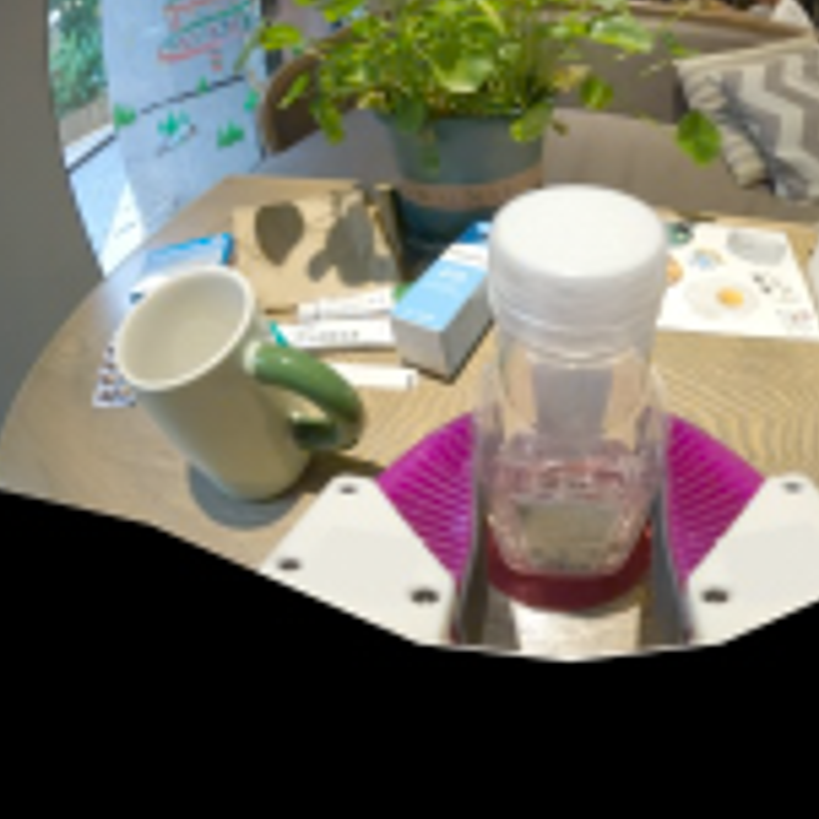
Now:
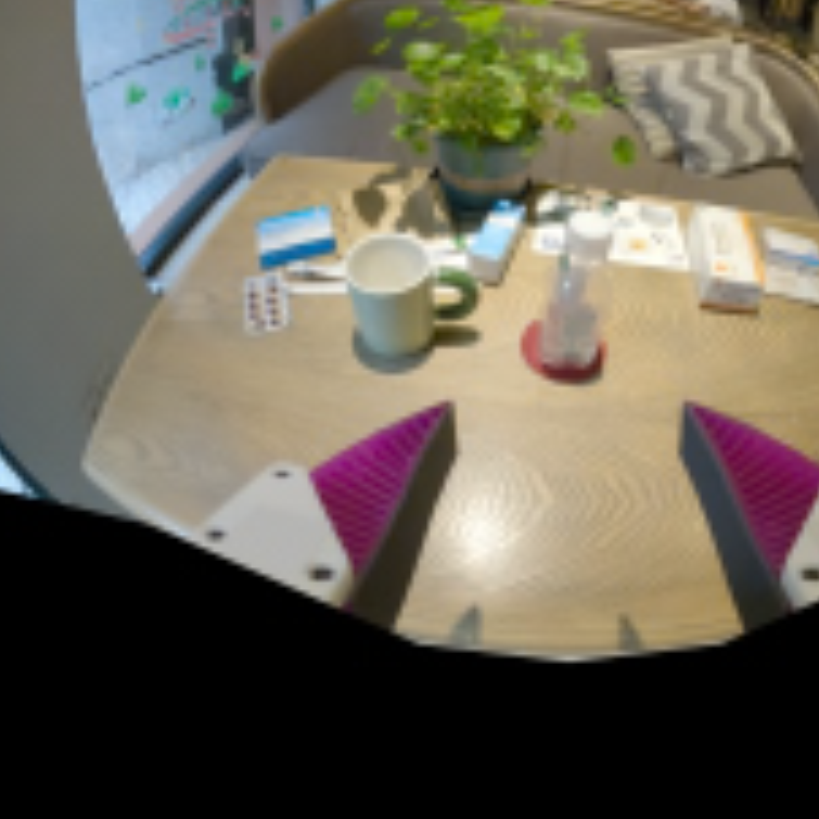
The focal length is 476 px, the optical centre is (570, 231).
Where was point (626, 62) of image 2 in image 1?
[697, 71]
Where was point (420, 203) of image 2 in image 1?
[354, 228]
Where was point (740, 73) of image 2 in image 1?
out of view
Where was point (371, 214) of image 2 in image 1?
[277, 245]
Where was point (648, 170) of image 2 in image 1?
[732, 195]
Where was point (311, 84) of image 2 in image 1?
hidden
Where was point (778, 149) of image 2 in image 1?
out of view
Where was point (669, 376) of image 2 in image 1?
hidden
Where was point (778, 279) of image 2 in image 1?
out of view
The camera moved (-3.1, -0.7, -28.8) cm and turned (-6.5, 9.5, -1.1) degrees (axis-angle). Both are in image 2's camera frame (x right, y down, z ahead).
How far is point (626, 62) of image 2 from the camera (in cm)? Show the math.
Same point in image 1: (697, 71)
Lens distortion: too large to triangulate
Depth by eye ≈ 142.6 cm
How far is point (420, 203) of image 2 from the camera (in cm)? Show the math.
Same point in image 1: (354, 228)
Lens distortion: too large to triangulate
Depth by eye ≈ 60.3 cm
